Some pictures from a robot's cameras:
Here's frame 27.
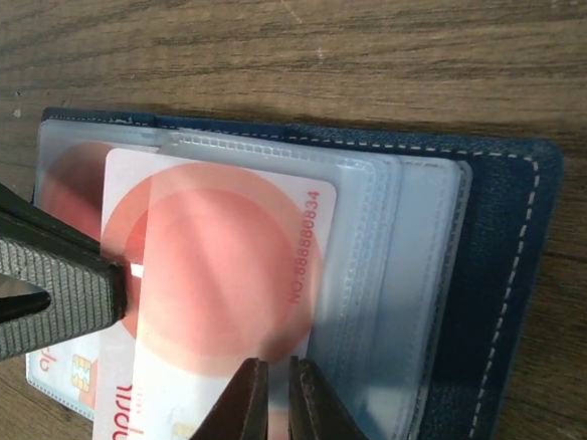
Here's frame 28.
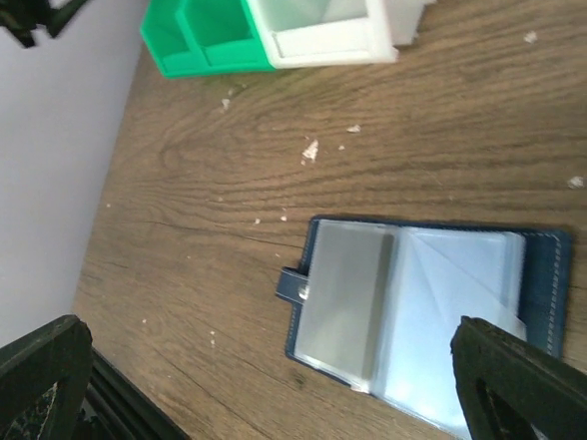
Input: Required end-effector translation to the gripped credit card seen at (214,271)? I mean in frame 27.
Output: Move the gripper 1.6 centimeters to the left, 2.4 centimeters up and 1.2 centimeters forward.
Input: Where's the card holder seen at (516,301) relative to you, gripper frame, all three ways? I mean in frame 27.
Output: 4.4 centimeters to the right, 3.1 centimeters up and 1.0 centimeters back to reach the card holder seen at (516,301).
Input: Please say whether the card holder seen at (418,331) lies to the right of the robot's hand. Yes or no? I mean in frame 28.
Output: yes
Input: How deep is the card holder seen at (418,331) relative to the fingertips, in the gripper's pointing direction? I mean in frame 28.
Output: 8.2 centimeters along the approach axis.
